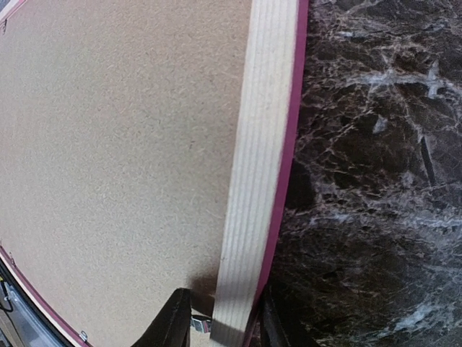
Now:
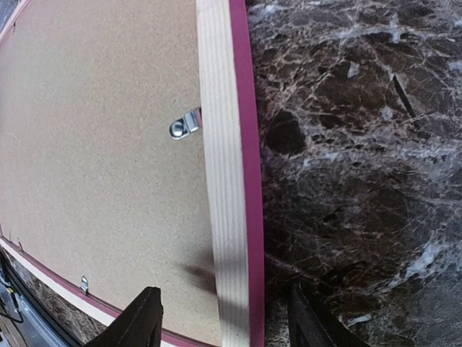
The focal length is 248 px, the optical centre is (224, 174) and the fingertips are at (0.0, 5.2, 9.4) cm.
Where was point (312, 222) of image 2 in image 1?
[311, 277]
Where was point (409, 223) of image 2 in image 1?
[407, 286]
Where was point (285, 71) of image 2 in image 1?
[303, 116]
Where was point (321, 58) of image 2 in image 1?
[346, 105]
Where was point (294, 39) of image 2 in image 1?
[316, 77]
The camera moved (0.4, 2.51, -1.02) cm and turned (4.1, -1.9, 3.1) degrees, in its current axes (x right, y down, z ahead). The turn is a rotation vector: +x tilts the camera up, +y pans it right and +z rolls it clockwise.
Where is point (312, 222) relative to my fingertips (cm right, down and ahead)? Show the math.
Same point in image 1: (311, 277)
Lens distortion: too large to triangulate
Depth ~ 9.2 cm
Right of the camera ~ 3.5 cm
Down from the camera ~ 1.9 cm
Offset = (right, down, depth) - fingertips = (3.5, 1.9, 9.2) - (0.0, 5.2, 9.4) = (3.5, -3.3, -0.2) cm
Between the fingers? no
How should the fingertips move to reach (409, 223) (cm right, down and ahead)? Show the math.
Same point in image 1: (407, 286)
Lens distortion: too large to triangulate
Depth ~ 7.5 cm
Right of the camera ~ 7.0 cm
Down from the camera ~ 1.9 cm
Offset = (right, down, depth) - fingertips = (7.0, 1.9, 7.5) - (0.0, 5.2, 9.4) = (7.0, -3.3, -1.9) cm
Between the fingers? no
